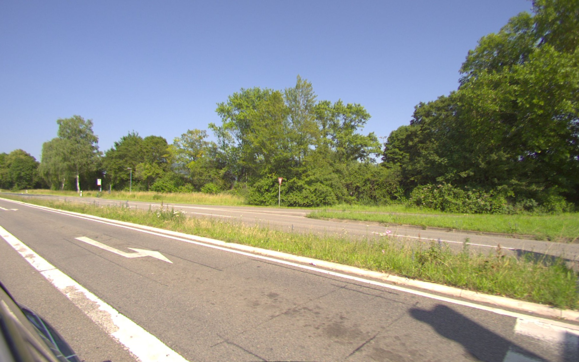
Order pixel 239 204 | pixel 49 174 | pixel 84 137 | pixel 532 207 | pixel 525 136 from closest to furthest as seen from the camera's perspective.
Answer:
pixel 532 207
pixel 525 136
pixel 239 204
pixel 84 137
pixel 49 174

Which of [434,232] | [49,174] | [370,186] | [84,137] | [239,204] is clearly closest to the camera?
[434,232]

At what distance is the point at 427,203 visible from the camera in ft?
77.8

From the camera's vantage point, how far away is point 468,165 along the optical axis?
73.5 ft

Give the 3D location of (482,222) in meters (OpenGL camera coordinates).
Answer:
(8.28, -1.74, -12.63)

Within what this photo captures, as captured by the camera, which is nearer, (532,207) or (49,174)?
(532,207)

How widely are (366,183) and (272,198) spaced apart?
42.2 feet

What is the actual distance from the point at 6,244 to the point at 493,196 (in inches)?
1056

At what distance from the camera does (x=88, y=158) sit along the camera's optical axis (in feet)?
229

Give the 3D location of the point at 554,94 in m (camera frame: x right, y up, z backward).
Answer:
(15.70, 4.82, -17.53)

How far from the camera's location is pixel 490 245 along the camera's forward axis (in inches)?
329

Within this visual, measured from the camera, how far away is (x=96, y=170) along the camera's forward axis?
70.5 m

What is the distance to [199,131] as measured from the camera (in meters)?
58.3

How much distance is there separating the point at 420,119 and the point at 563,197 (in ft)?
50.8

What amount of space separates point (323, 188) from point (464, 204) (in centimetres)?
1125

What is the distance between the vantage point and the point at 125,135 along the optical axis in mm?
79483

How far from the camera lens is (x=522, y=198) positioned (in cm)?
2118

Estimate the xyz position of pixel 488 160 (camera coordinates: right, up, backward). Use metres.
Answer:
(15.31, 1.40, -22.66)

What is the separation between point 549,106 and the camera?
18.3m

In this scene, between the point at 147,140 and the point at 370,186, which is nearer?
the point at 370,186

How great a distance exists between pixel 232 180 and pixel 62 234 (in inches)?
1905

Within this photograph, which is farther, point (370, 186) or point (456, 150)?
point (370, 186)

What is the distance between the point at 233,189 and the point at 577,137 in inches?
1574
